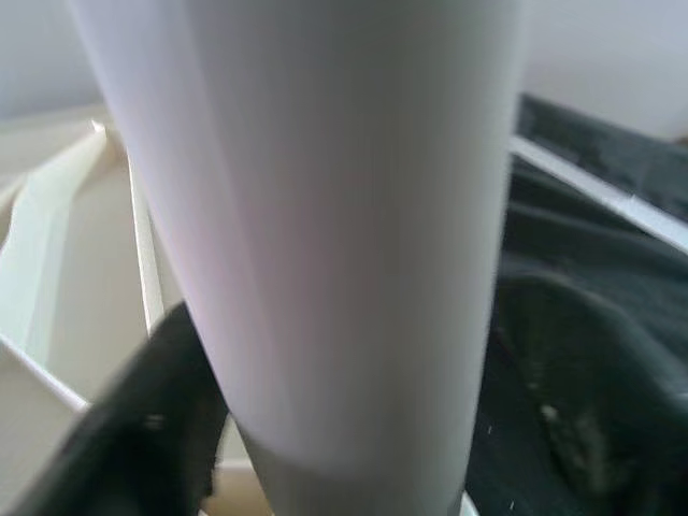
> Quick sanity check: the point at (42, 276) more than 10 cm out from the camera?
yes
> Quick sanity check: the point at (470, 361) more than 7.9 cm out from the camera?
no
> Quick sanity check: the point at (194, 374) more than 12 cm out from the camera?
no
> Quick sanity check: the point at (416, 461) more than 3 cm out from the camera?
yes
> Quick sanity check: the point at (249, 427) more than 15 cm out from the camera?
no
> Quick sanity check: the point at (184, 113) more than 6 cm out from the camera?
no
